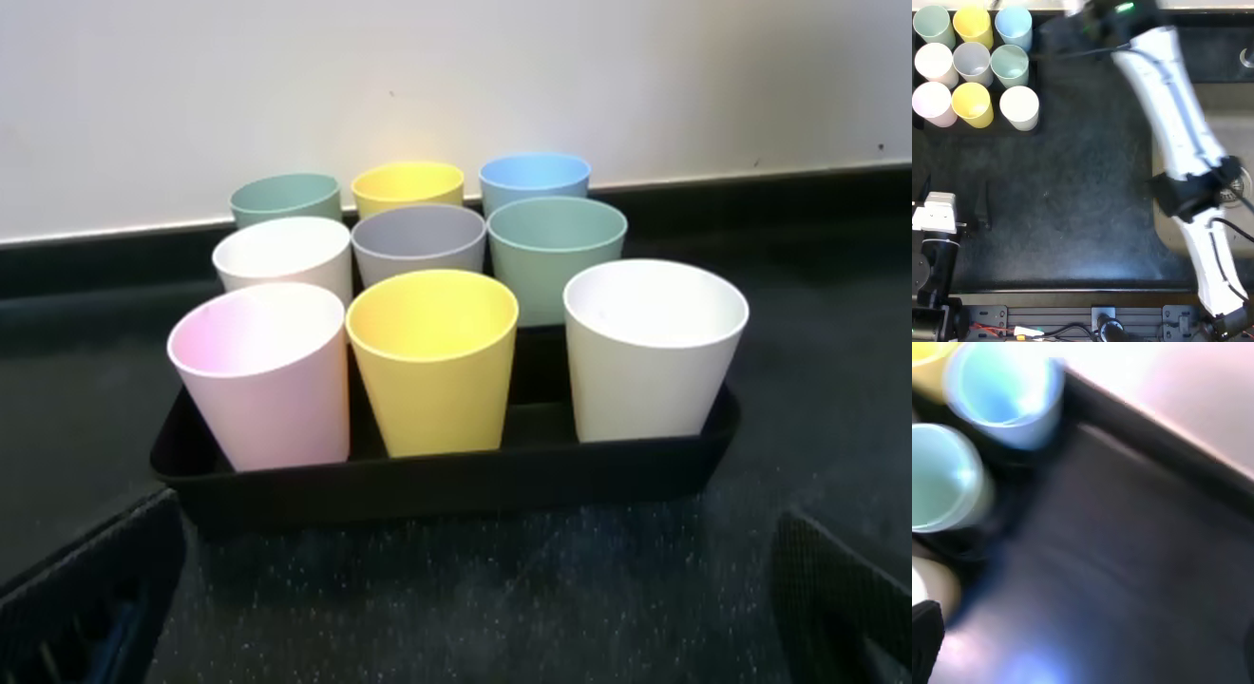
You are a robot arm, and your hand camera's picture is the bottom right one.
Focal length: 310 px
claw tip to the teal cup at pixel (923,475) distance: 0.18 m
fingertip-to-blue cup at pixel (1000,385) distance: 0.20 m
